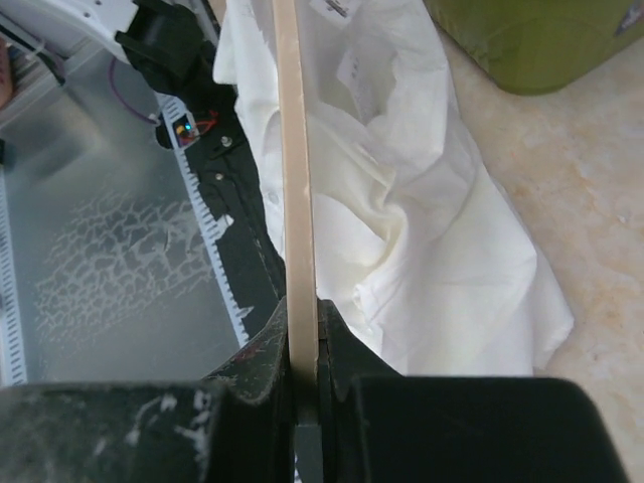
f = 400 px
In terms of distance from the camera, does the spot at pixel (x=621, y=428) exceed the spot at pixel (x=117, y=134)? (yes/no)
No
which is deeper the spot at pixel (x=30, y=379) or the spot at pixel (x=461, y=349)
The spot at pixel (x=30, y=379)
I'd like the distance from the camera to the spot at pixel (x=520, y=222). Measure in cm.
About 36.7 centimetres
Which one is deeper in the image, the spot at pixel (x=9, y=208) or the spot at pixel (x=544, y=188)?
The spot at pixel (x=9, y=208)
